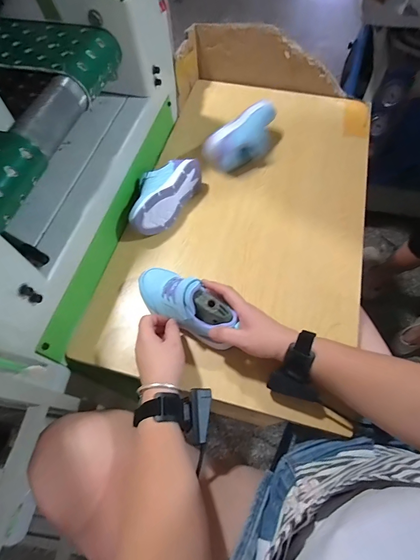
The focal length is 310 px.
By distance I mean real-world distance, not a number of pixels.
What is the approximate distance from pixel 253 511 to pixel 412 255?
3.207 ft

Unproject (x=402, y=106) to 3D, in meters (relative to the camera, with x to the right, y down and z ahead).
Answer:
(0.740, -0.666, 1.186)

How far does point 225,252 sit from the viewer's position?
619 millimetres

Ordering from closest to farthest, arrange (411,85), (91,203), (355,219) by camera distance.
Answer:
(91,203) → (355,219) → (411,85)

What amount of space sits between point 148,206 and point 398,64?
3.409 ft

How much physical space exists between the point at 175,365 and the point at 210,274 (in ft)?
0.69

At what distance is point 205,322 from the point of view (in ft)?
1.57

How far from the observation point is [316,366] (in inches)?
16.42

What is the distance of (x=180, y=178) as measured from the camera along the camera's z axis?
0.61m

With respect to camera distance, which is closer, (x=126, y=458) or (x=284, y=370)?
(x=126, y=458)

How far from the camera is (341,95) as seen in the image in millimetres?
803

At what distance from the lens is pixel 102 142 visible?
57.1cm

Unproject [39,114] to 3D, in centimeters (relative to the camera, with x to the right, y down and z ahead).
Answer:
(-24.2, -23.5, 43.8)

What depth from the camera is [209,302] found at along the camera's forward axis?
46.5 cm

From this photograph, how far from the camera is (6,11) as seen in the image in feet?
1.79

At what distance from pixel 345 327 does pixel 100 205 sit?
18.43 inches

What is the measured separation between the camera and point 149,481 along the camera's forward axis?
0.33 metres

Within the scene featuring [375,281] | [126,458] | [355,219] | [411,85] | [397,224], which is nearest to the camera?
[126,458]

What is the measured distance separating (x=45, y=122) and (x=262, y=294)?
1.431 ft

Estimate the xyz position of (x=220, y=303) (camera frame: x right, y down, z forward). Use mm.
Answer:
(16, 36, 467)

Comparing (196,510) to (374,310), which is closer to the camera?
(196,510)

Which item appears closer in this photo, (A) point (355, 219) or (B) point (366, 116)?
(A) point (355, 219)

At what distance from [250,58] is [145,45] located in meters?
0.33
